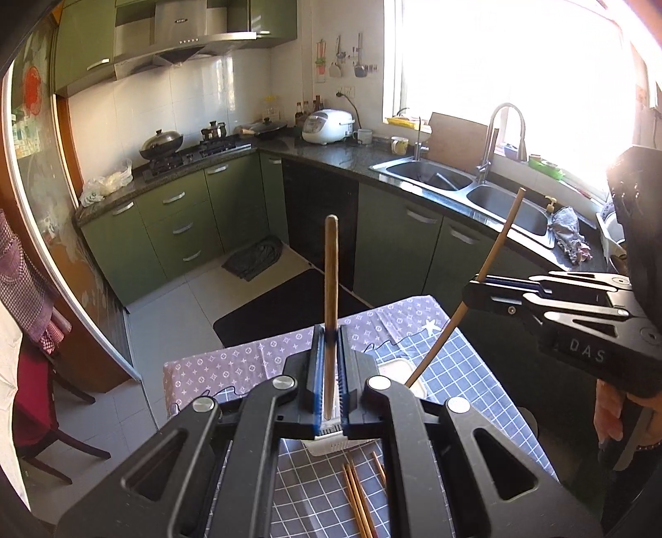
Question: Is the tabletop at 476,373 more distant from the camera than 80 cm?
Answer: no

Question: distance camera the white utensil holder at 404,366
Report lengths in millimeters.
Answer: About 271 mm from the camera.

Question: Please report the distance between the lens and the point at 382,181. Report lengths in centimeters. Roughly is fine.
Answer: It's roughly 92 cm from the lens.

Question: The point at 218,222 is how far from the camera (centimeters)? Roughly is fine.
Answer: 160 cm, roughly.

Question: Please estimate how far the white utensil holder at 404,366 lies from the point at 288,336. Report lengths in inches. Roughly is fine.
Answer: I'd say 11 in.

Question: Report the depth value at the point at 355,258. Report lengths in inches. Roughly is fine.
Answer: Looks like 51 in.

